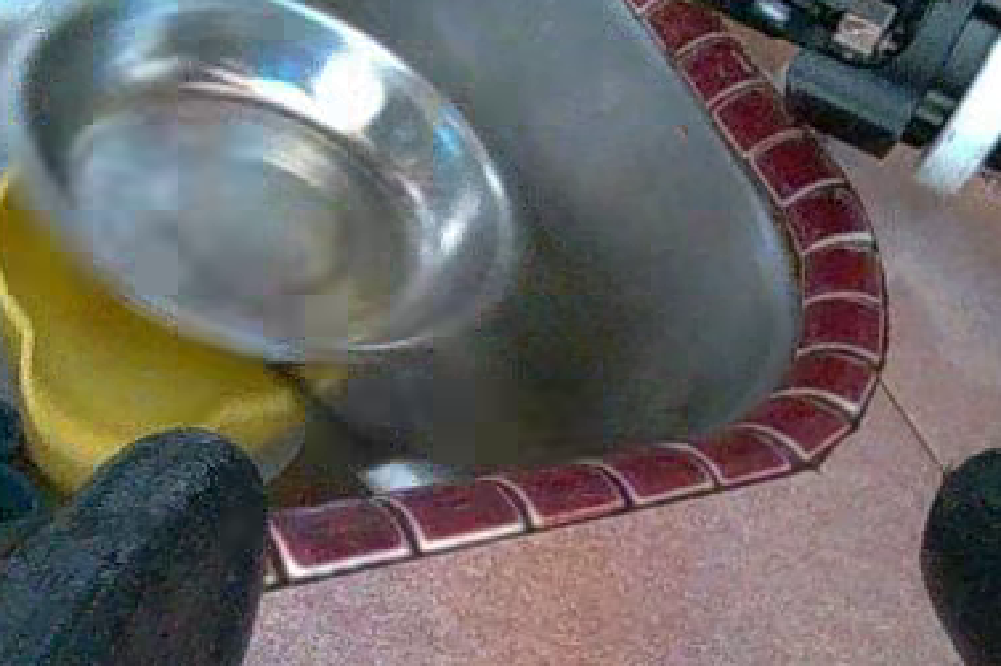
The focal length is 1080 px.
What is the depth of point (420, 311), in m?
0.303
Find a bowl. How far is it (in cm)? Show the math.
Position in the image: (232, 155)
Edges: (6, 88), (514, 257)
Apparent size = √((514 - 6)² + (257 - 88)²) = 535 px
Real size ≈ 14.1 cm
Distance = focal length × real size / apparent size = 1080 × 14.1 / 535 = 28.5 cm
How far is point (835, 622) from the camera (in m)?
0.179
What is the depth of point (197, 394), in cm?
27.6
